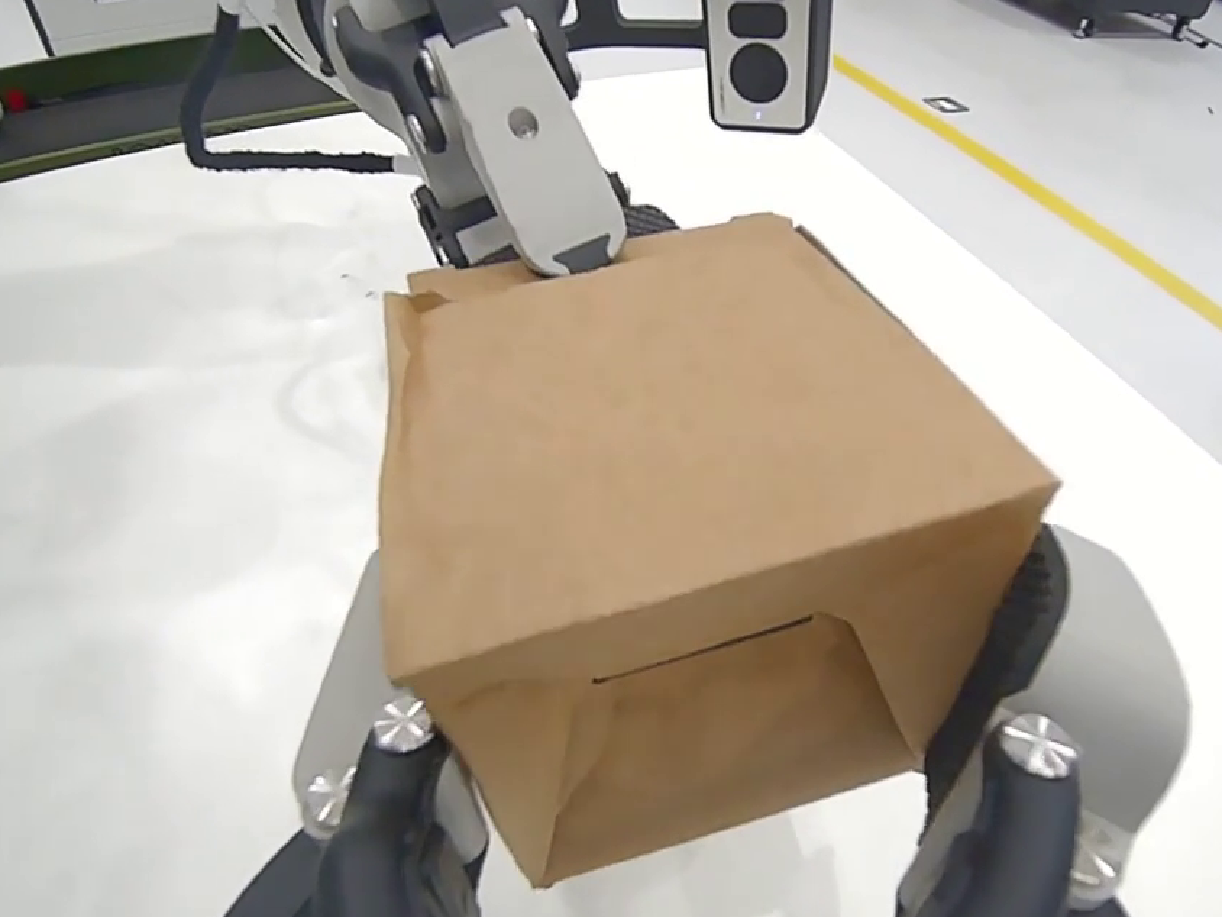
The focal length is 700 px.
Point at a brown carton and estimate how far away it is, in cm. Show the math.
Location: (707, 541)
Edges: (383, 596), (1054, 482)
Size in the image = sqrt((1054 - 383)^2 + (596 - 482)^2) = 681 px
Actual size: about 7.9 cm
Distance from the camera = focal length * actual size / size in the image = 700 * 7.9 / 681 = 8.1 cm
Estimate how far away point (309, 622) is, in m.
0.253
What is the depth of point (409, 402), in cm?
10.3
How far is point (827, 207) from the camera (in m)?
0.438
